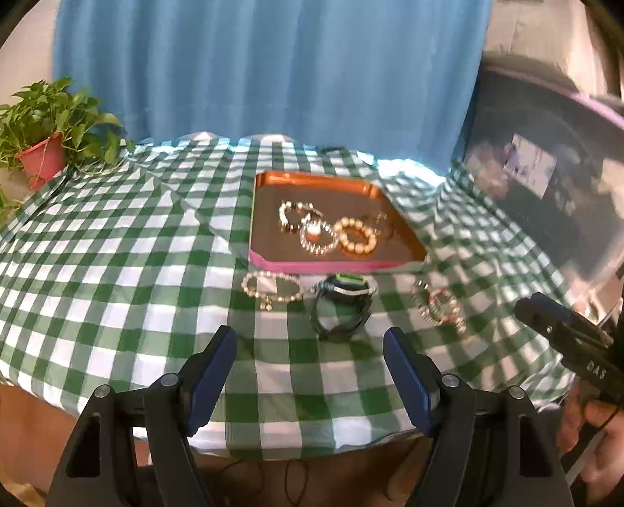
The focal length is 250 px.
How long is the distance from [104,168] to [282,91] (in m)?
0.500

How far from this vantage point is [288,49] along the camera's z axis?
1.536ft

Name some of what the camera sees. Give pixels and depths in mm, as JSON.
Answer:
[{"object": "copper tray", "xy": [267, 215], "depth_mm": 377}]

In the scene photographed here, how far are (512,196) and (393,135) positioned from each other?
35.9cm

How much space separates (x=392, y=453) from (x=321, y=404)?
0.263 ft

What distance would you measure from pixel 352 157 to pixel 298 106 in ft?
0.630

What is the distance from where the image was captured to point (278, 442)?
0.498 feet

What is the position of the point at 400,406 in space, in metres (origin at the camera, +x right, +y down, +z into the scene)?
(0.080, 0.137, 0.187)

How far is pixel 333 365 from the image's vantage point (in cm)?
21.3

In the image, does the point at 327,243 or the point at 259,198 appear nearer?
the point at 327,243

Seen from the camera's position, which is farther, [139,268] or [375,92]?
[375,92]

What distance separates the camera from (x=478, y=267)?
358 millimetres

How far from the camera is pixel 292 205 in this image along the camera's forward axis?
1.324 ft

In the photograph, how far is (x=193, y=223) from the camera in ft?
1.085

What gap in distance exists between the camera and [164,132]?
521mm

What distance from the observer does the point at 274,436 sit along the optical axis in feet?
0.507

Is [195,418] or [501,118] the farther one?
[501,118]

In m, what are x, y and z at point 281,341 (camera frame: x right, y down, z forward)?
(-0.028, 0.082, 0.224)
